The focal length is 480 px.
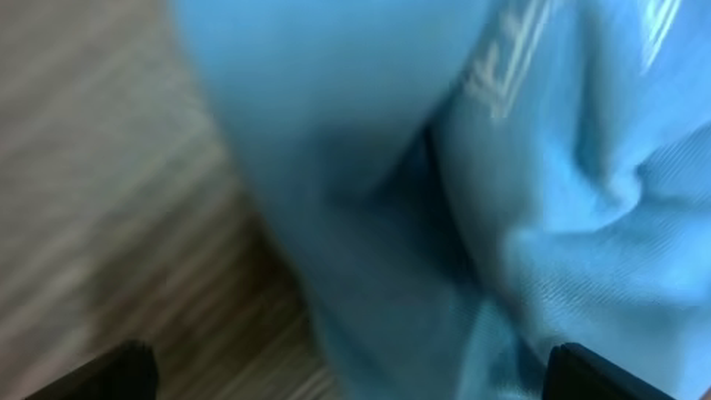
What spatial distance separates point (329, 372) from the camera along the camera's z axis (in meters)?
0.123

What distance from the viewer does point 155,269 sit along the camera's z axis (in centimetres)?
11.4

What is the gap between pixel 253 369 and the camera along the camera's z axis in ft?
0.394

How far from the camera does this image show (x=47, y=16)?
0.105 meters

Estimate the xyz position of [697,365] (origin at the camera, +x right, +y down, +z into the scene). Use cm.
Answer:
(9.1, 4.4, 12.8)

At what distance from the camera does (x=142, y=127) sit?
110 millimetres

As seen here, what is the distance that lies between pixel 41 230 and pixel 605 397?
0.119 metres

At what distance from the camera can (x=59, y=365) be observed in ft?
0.370

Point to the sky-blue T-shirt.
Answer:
(576, 225)

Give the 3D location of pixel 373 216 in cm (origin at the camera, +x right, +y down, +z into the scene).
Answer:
(0.4, 0.4, 11.9)

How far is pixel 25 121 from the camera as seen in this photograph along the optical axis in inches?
4.18

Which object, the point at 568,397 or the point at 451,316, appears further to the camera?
the point at 451,316

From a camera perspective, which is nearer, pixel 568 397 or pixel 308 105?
pixel 568 397

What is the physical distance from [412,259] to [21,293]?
9.3 cm

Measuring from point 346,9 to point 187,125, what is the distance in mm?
47

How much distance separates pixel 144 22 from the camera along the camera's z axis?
108 millimetres
